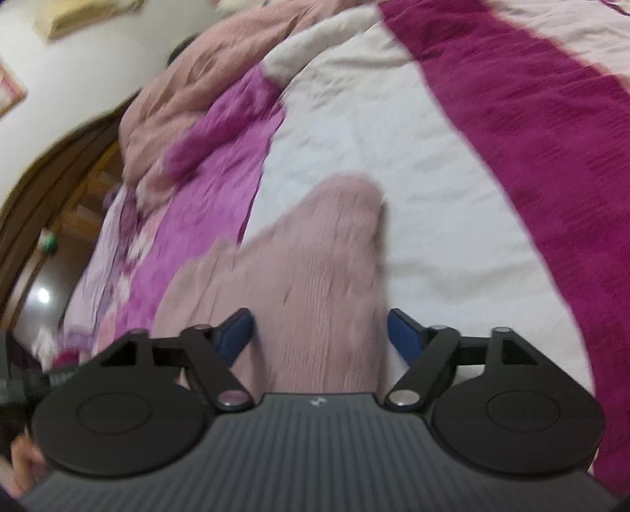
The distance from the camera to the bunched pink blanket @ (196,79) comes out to 76.1 cm.
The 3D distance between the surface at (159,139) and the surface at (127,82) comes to 158.5 cm.
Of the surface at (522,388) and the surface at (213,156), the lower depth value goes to the surface at (522,388).
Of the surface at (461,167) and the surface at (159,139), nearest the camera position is the surface at (461,167).
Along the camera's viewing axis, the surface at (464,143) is 23.4 cm out.
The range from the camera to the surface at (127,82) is 163.8 cm.
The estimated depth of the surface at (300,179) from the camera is 36.3 cm.
